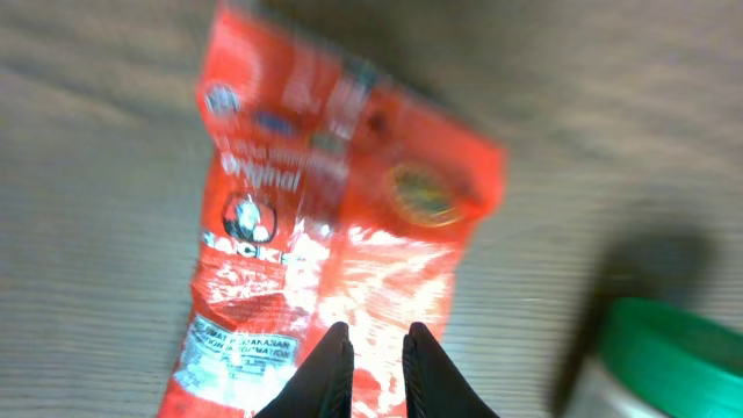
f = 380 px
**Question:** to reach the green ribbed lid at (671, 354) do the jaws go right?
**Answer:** Yes.

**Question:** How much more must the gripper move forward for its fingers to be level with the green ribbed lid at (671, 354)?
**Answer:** 2.8 centimetres.

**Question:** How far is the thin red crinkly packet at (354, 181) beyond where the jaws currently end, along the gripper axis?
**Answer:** 6.0 centimetres.

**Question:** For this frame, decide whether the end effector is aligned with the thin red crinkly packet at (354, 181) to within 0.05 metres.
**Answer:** Yes.

